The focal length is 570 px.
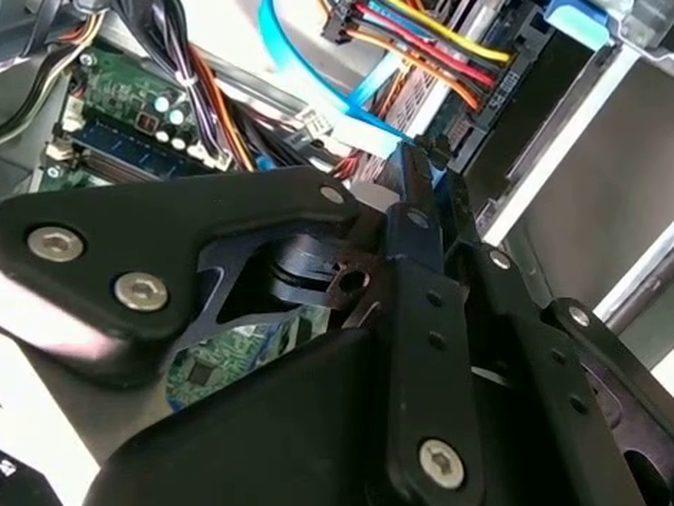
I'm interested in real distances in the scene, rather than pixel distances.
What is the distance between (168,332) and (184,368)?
358 millimetres

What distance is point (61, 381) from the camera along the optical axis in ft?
0.23

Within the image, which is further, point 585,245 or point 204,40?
point 204,40

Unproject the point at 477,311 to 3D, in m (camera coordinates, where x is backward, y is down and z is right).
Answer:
(-0.111, 0.011, 0.028)

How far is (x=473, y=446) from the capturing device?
2.68 inches

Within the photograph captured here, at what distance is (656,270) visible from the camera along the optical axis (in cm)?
16.5

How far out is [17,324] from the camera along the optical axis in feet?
0.23

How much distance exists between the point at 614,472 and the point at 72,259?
74 mm

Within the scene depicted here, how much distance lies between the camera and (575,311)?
116 millimetres

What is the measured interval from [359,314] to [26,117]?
0.950 ft

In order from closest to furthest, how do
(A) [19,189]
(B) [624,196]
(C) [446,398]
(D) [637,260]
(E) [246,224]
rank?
1. (C) [446,398]
2. (E) [246,224]
3. (D) [637,260]
4. (B) [624,196]
5. (A) [19,189]

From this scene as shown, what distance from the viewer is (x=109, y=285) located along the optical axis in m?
0.07

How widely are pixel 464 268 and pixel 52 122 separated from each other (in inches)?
11.57

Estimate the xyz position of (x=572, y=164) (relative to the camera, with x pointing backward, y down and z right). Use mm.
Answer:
(-279, -45, 120)

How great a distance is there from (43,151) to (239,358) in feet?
0.59

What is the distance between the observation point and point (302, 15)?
0.974 feet

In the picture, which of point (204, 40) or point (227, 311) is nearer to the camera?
point (227, 311)

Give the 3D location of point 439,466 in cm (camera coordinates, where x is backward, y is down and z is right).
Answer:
(-6.4, 2.4, 1.1)

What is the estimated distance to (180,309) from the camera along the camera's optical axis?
0.242ft

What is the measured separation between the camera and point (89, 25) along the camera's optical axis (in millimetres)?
271

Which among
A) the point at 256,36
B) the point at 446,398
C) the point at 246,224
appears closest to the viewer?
the point at 446,398

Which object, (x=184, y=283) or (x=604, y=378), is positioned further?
(x=604, y=378)

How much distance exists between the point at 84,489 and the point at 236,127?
0.21 meters
